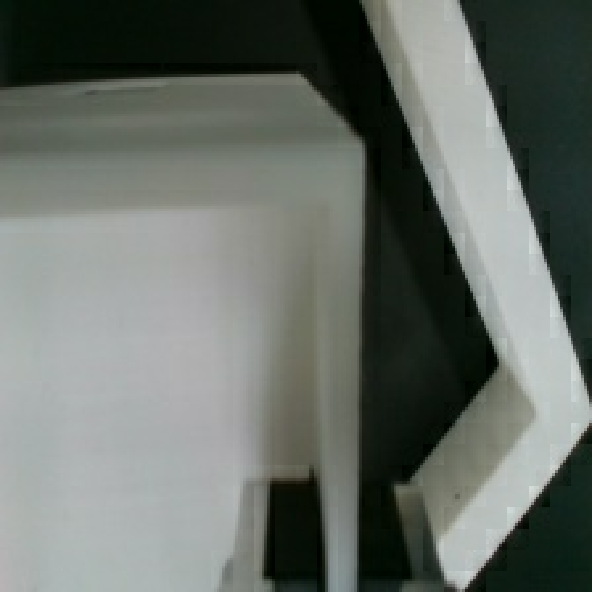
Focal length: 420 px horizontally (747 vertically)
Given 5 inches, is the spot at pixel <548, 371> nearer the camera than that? No.
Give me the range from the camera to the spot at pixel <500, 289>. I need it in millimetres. The spot at pixel <500, 289> sits about 162 millimetres away.
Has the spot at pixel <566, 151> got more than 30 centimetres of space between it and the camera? No.
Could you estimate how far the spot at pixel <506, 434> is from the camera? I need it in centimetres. Close to 18 centimetres.
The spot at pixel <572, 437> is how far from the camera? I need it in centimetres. The depth is 18 centimetres.
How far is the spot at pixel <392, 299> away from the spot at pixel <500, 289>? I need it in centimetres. Estimated: 5 centimetres.
